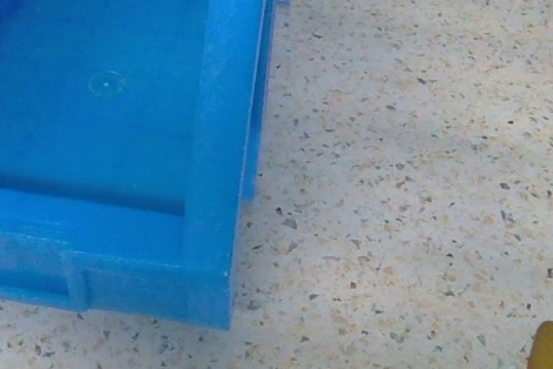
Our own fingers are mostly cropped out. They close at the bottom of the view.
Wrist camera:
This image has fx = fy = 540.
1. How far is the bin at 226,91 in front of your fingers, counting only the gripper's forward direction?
3.8 cm
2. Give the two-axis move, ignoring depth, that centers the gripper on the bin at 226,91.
0.7 cm left, 3.4 cm up
